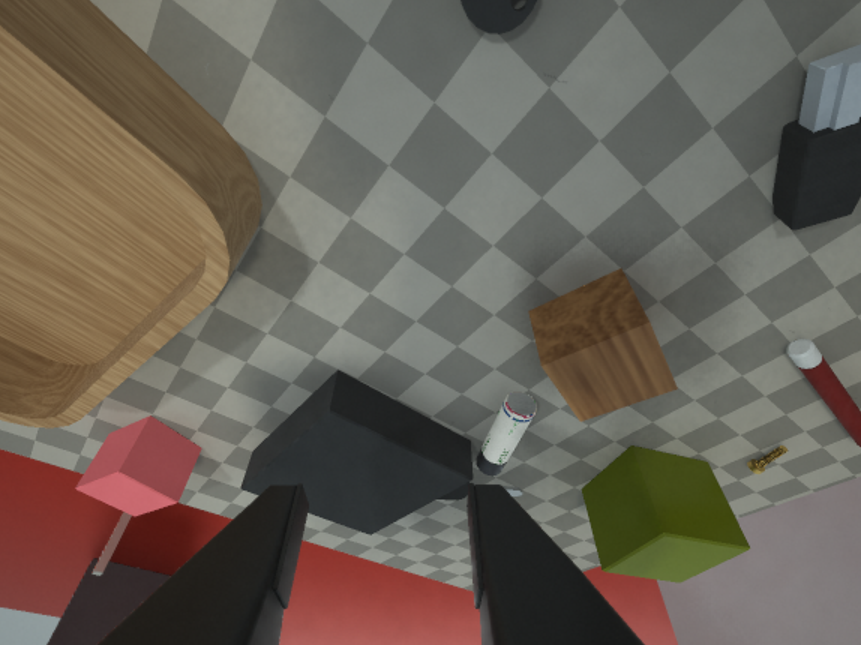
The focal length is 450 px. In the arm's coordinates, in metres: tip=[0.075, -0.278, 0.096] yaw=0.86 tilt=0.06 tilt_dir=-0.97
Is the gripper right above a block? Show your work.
Block: at (600, 347)
Spot straight below the gripper: (401, 312)
Offset right in the picture ≈ 0.065 m
Offset up in the picture ≈ 0.011 m (measured parallel to the ground, though from here the point appears below the landing spot)
Picture right, in the arm's axes = (cos(yaw), sin(yaw)) = (cos(0.86), sin(0.86)) = (0.652, 0.758)
Picture up, in the arm's axes = (-sin(yaw), cos(yaw)) = (-0.758, 0.652)
Move = offset right · picture right + offset up · picture up = 0.065 · (0.652, 0.758) + 0.011 · (-0.758, 0.652) = (0.034, 0.056) m
Target = tip + move = (0.075, -0.278) + (0.034, 0.056) = (0.109, -0.222) m
Distance to move = √(0.034² + 0.056²) = 0.066 m
Lined up (within 0.02 m)? 0.066 ≥ 0.02, so no
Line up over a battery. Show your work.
Battery: at (506, 432)
Spot straight below the gripper: (401, 312)
Offset right in the picture ≈ 0.045 m
Offset up in the picture ≈ -0.057 m
Picture right, in the arm's axes = (cos(yaw), sin(yaw)) = (cos(0.86), sin(0.86)) = (0.652, 0.758)
Picture up, in the arm's axes = (-sin(yaw), cos(yaw)) = (-0.758, 0.652)
Move = offset right · picture right + offset up · picture up = 0.045 · (0.652, 0.758) + (-0.057) · (-0.758, 0.652) = (0.073, -0.003) m
Target = tip + move = (0.075, -0.278) + (0.073, -0.003) = (0.148, -0.281) m
Distance to move = √(0.073² + (-0.003)²) = 0.073 m
Lined up before moving (within 0.02 m)? 0.073 ≥ 0.02, so no
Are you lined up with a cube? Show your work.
Cube: at (141, 467)
Spot straight below the gripper: (401, 312)
Offset right in the picture ≈ -0.120 m
Offset up in the picture ≈ -0.072 m
Picture right, in the arm's axes = (cos(yaw), sin(yaw)) = (cos(0.86), sin(0.86)) = (0.652, 0.758)
Picture up, in the arm's axes = (-sin(yaw), cos(yaw)) = (-0.758, 0.652)
Move = offset right · picture right + offset up · picture up = -0.120 · (0.652, 0.758) + (-0.072) · (-0.758, 0.652) = (-0.024, -0.138) m
Target = tip + move = (0.075, -0.278) + (-0.024, -0.138) = (0.051, -0.416) m
Distance to move = √((-0.024)² + (-0.138)²) = 0.140 m
Lined up (within 0.02 m)? 0.140 ≥ 0.02, so no
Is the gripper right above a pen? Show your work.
Pen: at (833, 392)
Spot straight below the gripper: (401, 312)
Offset right in the picture ≈ 0.177 m
Offset up in the picture ≈ -0.032 m
Picture right, in the arm's axes = (cos(yaw), sin(yaw)) = (cos(0.86), sin(0.86)) = (0.652, 0.758)
Picture up, in the arm's axes = (-sin(yaw), cos(yaw)) = (-0.758, 0.652)
Move = offset right · picture right + offset up · picture up = 0.177 · (0.652, 0.758) + (-0.032) · (-0.758, 0.652) = (0.140, 0.113) m
Target = tip + move = (0.075, -0.278) + (0.140, 0.113) = (0.215, -0.165) m
Distance to move = √(0.140² + 0.113²) = 0.180 m
Lined up (within 0.02 m)? 0.180 ≥ 0.02, so no
